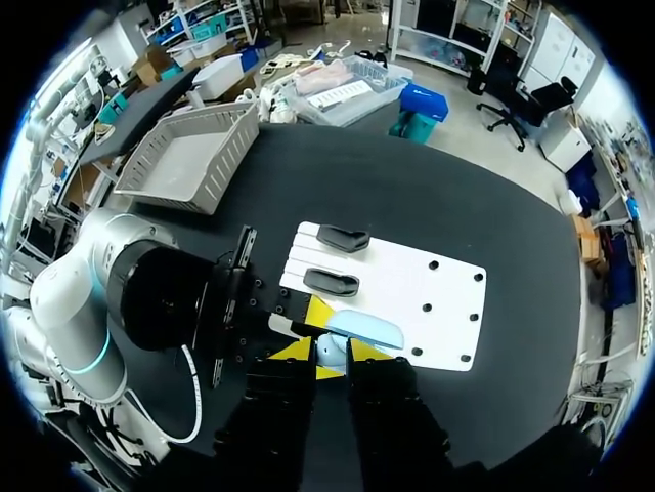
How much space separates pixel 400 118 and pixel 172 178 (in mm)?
1262

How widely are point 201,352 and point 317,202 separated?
0.267 meters

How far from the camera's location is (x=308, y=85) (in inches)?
23.56

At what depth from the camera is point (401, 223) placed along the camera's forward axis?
314mm

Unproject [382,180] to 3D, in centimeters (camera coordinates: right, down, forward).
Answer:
(8.4, -12.8, 33.9)

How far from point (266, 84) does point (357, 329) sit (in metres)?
1.103

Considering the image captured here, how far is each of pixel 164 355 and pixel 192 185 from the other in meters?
0.339

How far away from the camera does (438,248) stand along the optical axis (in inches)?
11.81

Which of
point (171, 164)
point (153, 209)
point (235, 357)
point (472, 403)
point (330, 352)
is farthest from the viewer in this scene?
point (171, 164)

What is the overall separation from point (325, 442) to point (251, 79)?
76.03 inches

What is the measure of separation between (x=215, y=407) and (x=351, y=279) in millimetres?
296

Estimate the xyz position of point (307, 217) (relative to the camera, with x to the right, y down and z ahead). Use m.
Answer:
(-0.037, -0.060, 0.325)

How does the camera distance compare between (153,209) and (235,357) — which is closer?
(235,357)

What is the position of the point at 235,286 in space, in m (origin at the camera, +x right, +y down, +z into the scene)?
(-0.068, 0.021, 0.141)

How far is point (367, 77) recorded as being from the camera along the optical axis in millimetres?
584

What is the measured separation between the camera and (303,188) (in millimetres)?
342

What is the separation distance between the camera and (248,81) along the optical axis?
1.118 meters

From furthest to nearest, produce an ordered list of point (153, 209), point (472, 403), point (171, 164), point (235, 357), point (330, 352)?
point (171, 164) > point (153, 209) > point (472, 403) > point (235, 357) > point (330, 352)

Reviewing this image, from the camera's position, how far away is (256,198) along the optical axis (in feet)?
1.122

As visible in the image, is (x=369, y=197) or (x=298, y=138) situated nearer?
(x=369, y=197)

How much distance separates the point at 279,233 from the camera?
1.048 feet

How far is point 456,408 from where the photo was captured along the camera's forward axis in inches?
8.90
